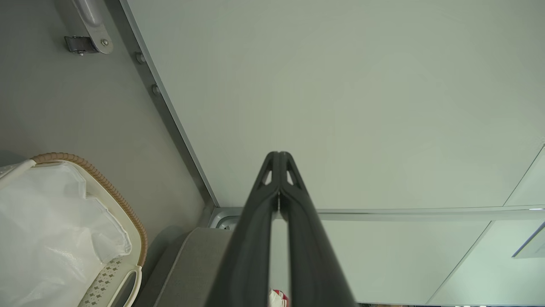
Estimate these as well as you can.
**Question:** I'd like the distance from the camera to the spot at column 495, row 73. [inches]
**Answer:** Looks like 18.6 in.

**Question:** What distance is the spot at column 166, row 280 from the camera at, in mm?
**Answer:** Estimated at 536 mm.

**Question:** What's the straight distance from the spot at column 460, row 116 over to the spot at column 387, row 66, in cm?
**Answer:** My estimate is 25.9 cm.

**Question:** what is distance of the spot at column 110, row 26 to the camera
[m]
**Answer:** About 0.530 m from the camera.

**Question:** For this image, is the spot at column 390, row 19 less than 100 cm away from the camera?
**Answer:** yep

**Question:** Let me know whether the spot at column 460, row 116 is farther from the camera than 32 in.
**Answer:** nope

